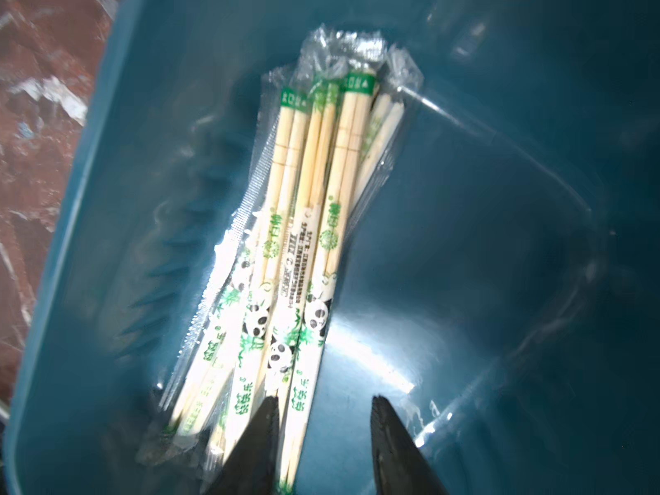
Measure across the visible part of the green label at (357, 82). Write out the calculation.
Real span: about 1.1 cm
Endpoints: (343, 80), (375, 85)
Span in the image = sqrt((375 - 343)^2 + (85 - 80)^2) = 32 px
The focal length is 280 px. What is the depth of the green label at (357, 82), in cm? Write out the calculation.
Distance = focal length * real span / span in the image = 280 * 1.1 / 32 = 9.6 cm
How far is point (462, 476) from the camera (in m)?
0.111
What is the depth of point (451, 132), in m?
0.103
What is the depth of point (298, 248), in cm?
11.4
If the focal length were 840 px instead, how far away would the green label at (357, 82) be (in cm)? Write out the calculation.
Distance = focal length * real span / span in the image = 840 * 1.1 / 32 = 28.9 cm
